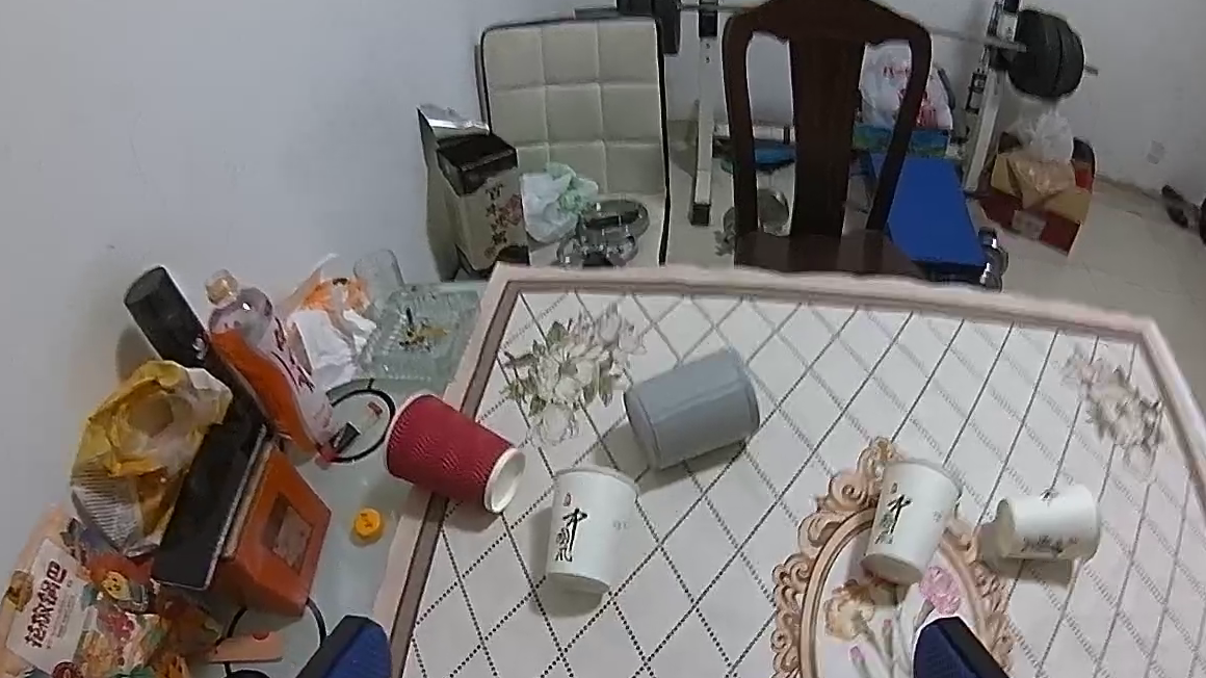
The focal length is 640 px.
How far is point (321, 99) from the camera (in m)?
0.723
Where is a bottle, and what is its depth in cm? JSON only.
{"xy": [264, 350], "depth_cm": 51.6}
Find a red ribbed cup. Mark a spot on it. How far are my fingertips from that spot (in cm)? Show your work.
Where the fingertips would meet: pixel (646, 601), depth ~ 13.1 cm
Red ribbed cup: pixel (437, 448), depth ~ 53.7 cm
Ahead = object depth - fingertip depth = 53.7 - 13.1 = 40.6 cm
Right of the fingertips ~ -18.3 cm
Down from the fingertips ~ -2.2 cm
Distance = sqrt(ahead**2 + right**2 + down**2) = sqrt(40.6**2 + (-18.3)**2 + (-2.2)**2) = 44.6 cm
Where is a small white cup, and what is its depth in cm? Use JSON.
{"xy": [1055, 524], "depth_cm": 47.3}
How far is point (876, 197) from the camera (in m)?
1.289
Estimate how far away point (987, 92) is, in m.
1.767
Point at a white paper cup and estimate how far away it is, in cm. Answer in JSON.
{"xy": [916, 496], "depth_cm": 49.4}
